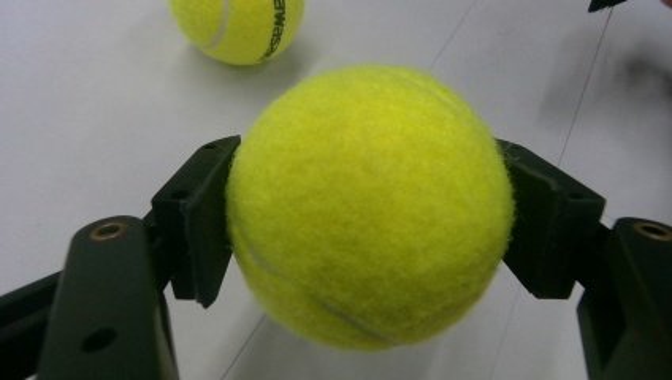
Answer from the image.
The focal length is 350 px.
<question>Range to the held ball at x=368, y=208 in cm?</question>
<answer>5.0 centimetres</answer>
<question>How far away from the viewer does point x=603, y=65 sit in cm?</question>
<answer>24.5 centimetres</answer>
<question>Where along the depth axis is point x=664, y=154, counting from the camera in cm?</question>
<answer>21.2 centimetres</answer>
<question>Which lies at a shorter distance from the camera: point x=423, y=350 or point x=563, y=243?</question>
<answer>point x=563, y=243</answer>
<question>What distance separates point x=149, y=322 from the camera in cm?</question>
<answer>5.1 centimetres</answer>
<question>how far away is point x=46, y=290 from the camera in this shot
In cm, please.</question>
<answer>6.5 centimetres</answer>
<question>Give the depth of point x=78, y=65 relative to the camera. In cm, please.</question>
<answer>18.2 centimetres</answer>
